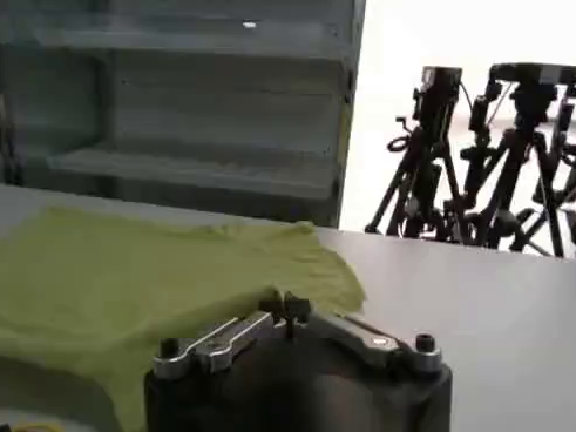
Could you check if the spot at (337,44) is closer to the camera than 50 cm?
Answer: nope
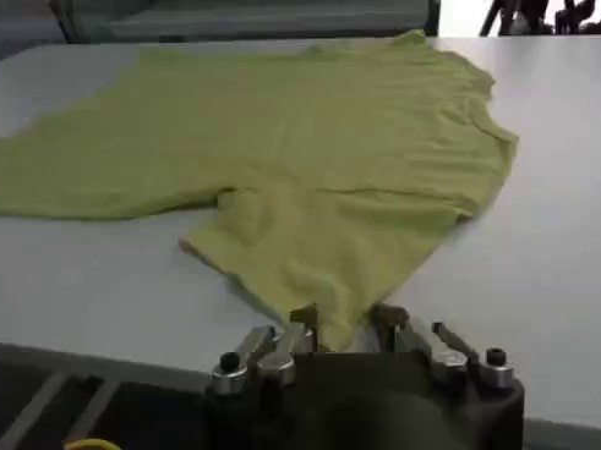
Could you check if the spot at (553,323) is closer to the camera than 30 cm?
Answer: yep
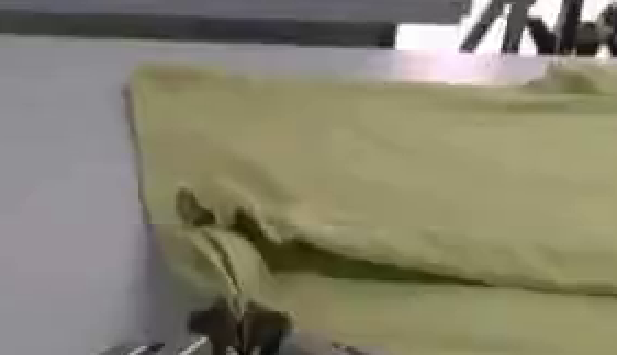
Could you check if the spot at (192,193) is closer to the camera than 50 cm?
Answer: yep
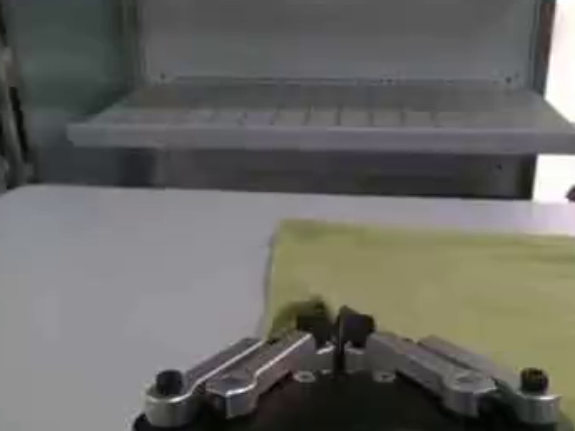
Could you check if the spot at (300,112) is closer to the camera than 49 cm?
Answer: nope
